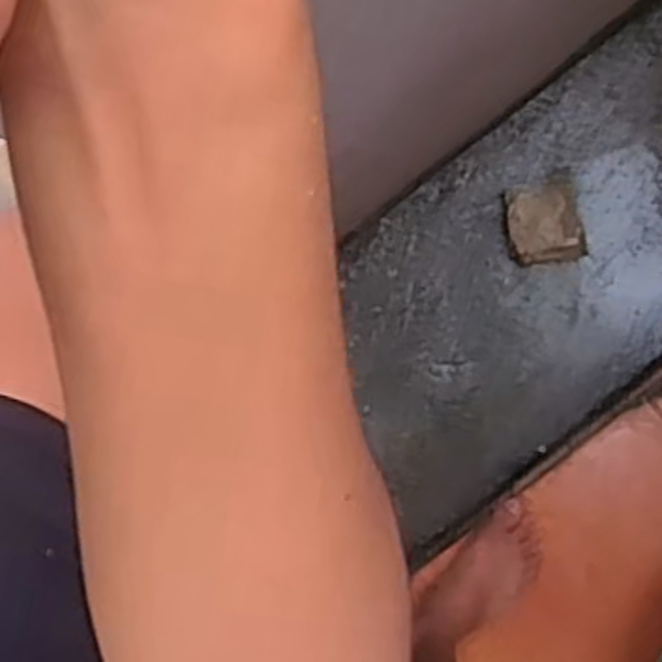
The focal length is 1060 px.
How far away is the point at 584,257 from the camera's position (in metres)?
1.445

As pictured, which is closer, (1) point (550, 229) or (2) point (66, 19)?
(2) point (66, 19)

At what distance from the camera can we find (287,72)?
0.576 ft

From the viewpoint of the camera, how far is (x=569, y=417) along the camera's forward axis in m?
1.449

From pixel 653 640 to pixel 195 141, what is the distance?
138.6 cm

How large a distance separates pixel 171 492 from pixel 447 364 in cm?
124.3

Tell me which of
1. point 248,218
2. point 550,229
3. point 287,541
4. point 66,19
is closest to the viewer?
point 66,19

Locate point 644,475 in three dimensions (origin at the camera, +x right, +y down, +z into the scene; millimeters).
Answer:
(433, 200, 1441)

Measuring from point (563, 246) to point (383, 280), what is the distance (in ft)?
0.855

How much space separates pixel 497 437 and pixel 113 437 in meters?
1.256

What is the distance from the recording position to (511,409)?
145.6 centimetres

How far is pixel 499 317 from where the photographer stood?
4.791 ft

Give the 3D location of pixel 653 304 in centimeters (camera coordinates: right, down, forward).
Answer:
(44.7, -3.5, 142.9)

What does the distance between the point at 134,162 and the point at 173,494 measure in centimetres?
8.9

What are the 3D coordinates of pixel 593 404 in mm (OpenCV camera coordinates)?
(365, 102, 1449)

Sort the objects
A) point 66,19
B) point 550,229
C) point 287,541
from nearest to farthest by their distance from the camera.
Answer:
point 66,19 < point 287,541 < point 550,229

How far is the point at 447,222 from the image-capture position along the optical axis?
146.2 centimetres

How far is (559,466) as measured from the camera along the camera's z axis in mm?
1464

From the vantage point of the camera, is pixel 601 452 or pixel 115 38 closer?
pixel 115 38

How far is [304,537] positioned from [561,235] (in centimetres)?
118.7

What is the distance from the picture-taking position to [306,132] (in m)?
0.187

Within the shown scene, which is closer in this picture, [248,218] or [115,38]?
[115,38]

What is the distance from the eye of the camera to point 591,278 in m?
1.443
